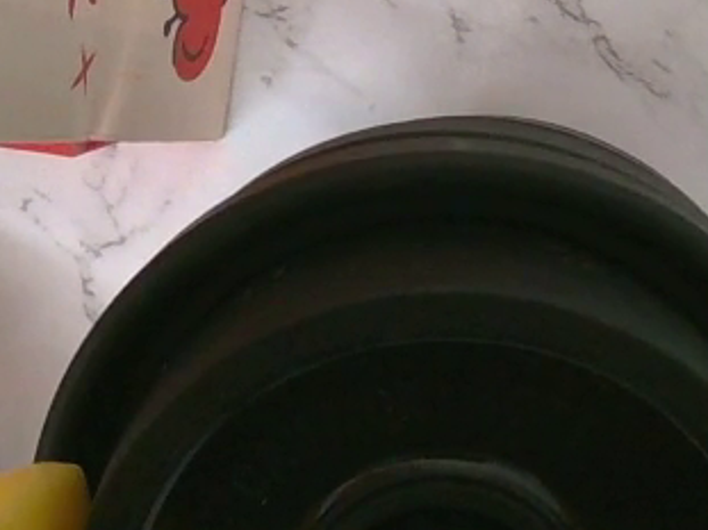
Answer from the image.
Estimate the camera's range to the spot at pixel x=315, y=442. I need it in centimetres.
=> The spot at pixel x=315, y=442 sits about 8.3 cm away.
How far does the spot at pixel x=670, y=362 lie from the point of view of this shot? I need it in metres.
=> I'd estimate 0.075 m.
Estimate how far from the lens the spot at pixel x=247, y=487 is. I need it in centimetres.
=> 8.6 cm or so.
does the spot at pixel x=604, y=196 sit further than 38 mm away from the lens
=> yes
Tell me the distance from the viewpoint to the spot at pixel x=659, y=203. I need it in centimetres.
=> 8.6 cm.
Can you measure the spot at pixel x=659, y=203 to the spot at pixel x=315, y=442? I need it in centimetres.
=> About 4.0 cm, straight-line.
